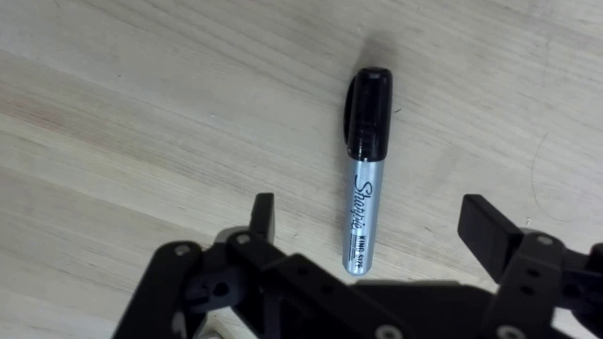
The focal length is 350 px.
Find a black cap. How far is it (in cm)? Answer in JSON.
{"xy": [367, 117], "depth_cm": 18.9}
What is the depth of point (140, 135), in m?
0.226
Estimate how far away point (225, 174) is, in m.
0.234
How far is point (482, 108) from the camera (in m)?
0.202
